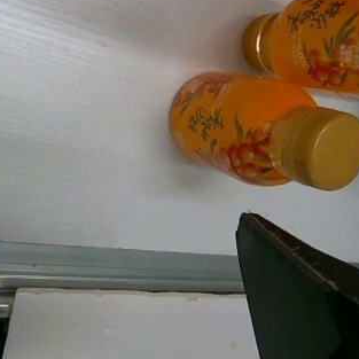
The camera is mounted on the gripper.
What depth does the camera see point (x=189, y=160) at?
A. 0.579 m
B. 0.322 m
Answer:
B
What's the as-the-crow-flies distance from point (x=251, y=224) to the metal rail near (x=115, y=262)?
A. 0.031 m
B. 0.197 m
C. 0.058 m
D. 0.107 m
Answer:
B
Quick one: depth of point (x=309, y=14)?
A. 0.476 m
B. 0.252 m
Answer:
B
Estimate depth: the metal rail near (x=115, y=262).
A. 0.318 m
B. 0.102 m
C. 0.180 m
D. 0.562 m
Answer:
A
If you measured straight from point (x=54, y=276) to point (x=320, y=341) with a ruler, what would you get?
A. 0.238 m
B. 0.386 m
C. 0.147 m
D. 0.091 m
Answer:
A
